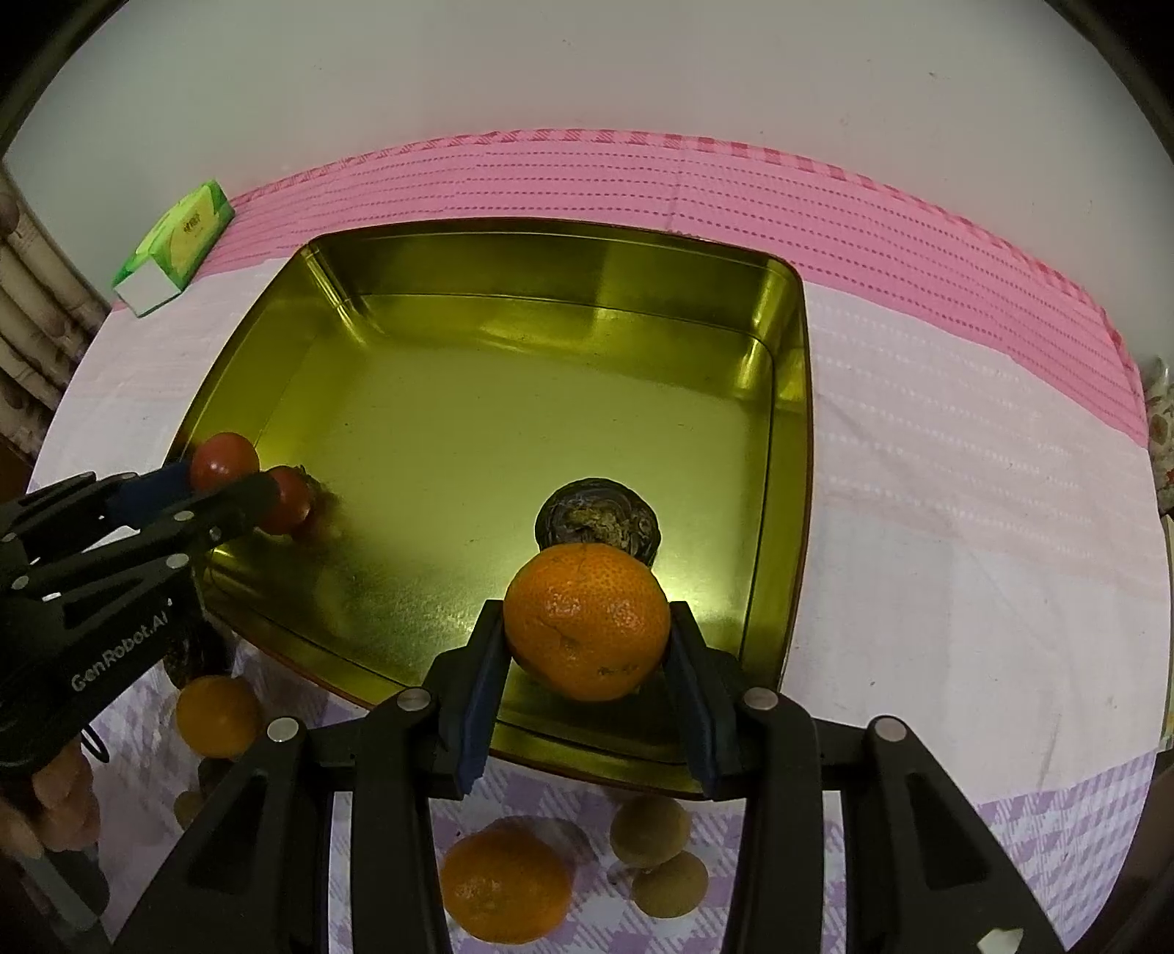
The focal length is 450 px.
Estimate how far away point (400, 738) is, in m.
0.065
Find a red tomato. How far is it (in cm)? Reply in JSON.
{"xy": [224, 457], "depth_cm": 13.0}
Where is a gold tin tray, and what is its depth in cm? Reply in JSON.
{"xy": [797, 441], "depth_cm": 12.3}
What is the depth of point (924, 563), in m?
0.143
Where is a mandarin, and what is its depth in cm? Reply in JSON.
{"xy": [588, 624], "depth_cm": 9.7}
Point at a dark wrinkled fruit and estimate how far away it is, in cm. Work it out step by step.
Position in the image: (599, 518)
Edge pixels: (541, 508), (658, 527)
Apparent size = √((658 − 541)² + (527 − 508)²) = 119 px
Actual size ≈ 3.6 cm
Distance from the camera = focal length × actual size ÷ apparent size = 450 × 3.6 ÷ 119 = 13.6 cm
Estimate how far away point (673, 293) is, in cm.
17.4
